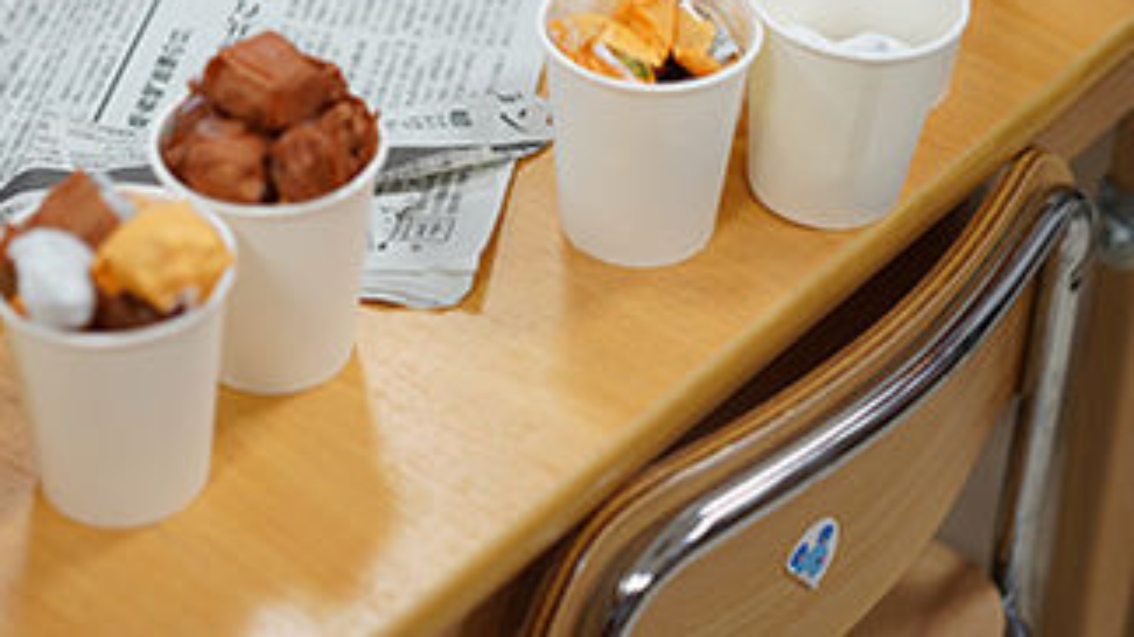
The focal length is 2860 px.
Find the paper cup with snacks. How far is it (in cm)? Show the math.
Location: (281, 204)
Opposite edges: (257, 36), (306, 386)
Size in the image = √((306 − 257)² + (386 − 36)²) = 353 px
Real size ≈ 9.6 cm
Distance = focal length × real size / size in the image = 2860 × 9.6 / 353 = 77.8 cm
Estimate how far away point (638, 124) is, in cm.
81.6
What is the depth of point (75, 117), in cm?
92.6
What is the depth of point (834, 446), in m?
0.798
